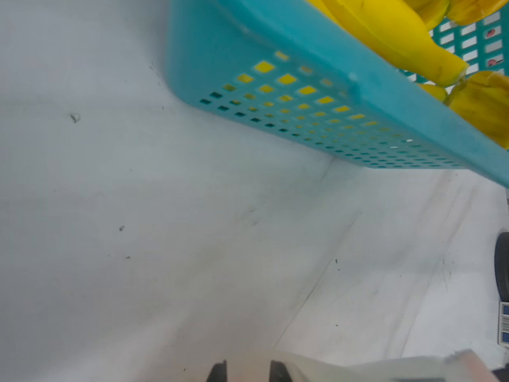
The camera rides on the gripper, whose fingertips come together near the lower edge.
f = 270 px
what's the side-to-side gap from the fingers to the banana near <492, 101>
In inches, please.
The arm's lateral step to align the jaws with the banana near <492, 101> is 5.1 in right.

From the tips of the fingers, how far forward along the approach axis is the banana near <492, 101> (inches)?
Moving straight along its axis, the tool tip reaches the level of the banana near <492, 101> after 3.7 in.

